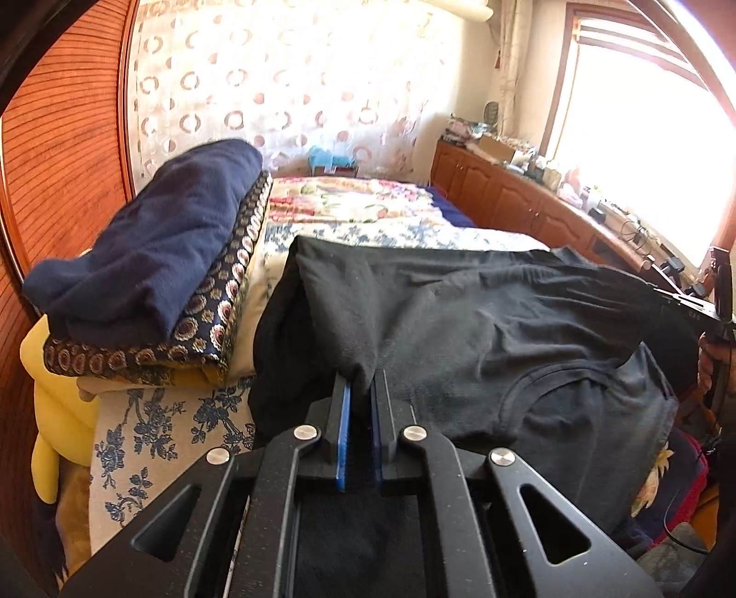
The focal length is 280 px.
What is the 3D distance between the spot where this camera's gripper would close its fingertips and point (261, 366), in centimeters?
8.5

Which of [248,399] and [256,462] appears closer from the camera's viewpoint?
[256,462]

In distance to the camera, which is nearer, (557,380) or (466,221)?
(557,380)

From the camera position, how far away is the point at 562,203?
44.64 inches

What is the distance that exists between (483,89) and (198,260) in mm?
2618

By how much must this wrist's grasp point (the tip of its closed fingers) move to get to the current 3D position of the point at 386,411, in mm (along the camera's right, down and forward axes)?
(8, -2, -42)

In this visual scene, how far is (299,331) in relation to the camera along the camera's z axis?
0.202m

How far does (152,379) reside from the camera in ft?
0.488

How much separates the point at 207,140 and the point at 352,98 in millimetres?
1040

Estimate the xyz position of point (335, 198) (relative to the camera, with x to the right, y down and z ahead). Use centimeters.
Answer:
(-11.3, -47.7, 114.6)

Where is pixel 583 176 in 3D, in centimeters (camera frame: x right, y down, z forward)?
(129.4, -78.0, 114.2)

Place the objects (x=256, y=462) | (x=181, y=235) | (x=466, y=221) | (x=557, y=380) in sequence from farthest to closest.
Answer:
(x=466, y=221), (x=557, y=380), (x=181, y=235), (x=256, y=462)

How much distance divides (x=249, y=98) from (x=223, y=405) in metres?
1.991

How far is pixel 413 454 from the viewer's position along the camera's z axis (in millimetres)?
72

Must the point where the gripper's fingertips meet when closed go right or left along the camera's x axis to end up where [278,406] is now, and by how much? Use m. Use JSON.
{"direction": "left", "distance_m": 0.051}

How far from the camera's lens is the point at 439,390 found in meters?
0.198

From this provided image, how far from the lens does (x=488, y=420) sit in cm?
18.1

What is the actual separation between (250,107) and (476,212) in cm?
168.0

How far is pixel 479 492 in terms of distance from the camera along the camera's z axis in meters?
0.061

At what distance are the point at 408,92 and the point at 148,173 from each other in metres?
1.973

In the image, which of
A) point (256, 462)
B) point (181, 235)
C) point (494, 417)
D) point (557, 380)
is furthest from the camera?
point (557, 380)

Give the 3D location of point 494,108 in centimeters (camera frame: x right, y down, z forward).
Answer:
(107.1, -162.4, 168.2)

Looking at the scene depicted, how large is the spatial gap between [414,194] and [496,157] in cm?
75.9

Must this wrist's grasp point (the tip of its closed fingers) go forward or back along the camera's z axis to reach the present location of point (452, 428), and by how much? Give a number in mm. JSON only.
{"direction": "forward", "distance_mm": 45}

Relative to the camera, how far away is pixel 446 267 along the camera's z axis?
0.323m

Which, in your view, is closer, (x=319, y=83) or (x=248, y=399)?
(x=248, y=399)

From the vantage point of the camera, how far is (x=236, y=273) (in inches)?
7.23
